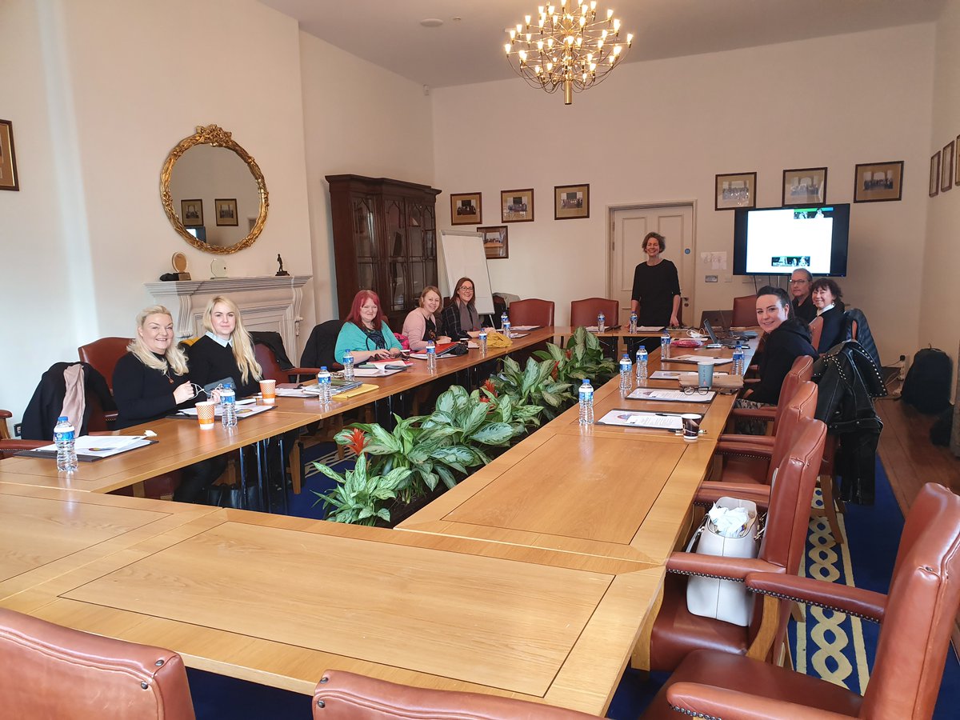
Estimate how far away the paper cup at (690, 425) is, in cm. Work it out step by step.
Edges: (690, 413), (690, 441)
True span: about 9.8 cm
Span in pixels = 441 - 413 = 28 px
Focal length: about 690 px
Depth = focal length * true span / span in pixels = 690 * 9.8 / 28 = 241.5 cm
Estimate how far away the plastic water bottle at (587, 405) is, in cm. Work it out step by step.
Edges: (586, 379), (586, 425)
True span: about 18.9 cm
Span in pixels = 425 - 379 = 46 px
Depth = focal length * true span / span in pixels = 690 * 18.9 / 46 = 283.5 cm
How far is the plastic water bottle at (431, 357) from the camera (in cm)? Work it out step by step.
Edges: (430, 341), (432, 374)
True span: about 21.5 cm
Span in pixels = sqrt((432 - 430)^2 + (374 - 341)^2) = 33 px
Depth = focal length * true span / span in pixels = 690 * 21.5 / 33 = 449.5 cm
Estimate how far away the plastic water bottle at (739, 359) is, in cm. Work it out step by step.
Edges: (738, 346), (738, 375)
True span: about 17.3 cm
Span in pixels = 375 - 346 = 29 px
Depth = focal length * true span / span in pixels = 690 * 17.3 / 29 = 411.6 cm
